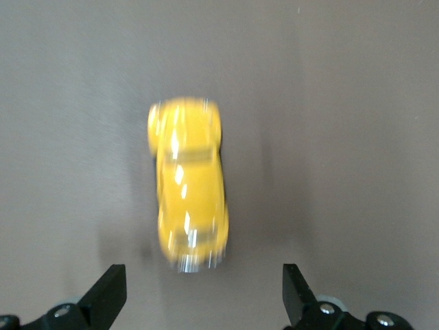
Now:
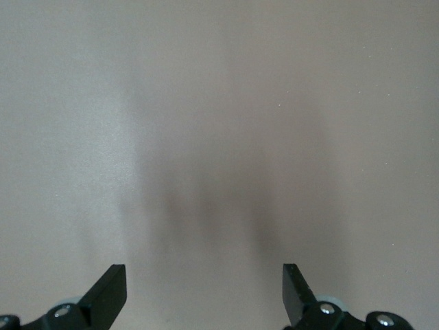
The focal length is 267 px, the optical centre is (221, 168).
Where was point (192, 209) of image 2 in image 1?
hidden
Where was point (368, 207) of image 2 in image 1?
[420, 172]
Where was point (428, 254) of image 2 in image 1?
out of view
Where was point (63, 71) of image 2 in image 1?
out of view
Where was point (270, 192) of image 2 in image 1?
[278, 136]
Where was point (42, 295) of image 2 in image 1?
out of view
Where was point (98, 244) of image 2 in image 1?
[19, 188]
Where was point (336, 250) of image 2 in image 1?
[369, 229]
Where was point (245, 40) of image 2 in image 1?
out of view
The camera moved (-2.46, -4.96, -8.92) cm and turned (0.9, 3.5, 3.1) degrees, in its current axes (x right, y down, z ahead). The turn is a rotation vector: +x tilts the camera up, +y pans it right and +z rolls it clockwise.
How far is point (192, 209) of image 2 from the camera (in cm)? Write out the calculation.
In image 1: hidden, so can't triangulate
Depth: about 27.4 cm
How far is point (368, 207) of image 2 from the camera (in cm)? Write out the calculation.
In image 1: (420, 172)
Lens distortion: small
Without the rotation = (420, 172) rotated by (-0.9, -3.5, -3.1) degrees = (396, 166)
Parallax in y = 166 - 207 = -41 px
Pixels from centre = 166 - 168 = -2 px
Depth = (focal length * move down - pixels from centre * move ahead) / parallax = (267 * (-4.96) - (-2) * (-8.92)) / (-41) = (-1324.32 - 17.84) / (-41) = -1342.16 / (-41) = 32.7 cm
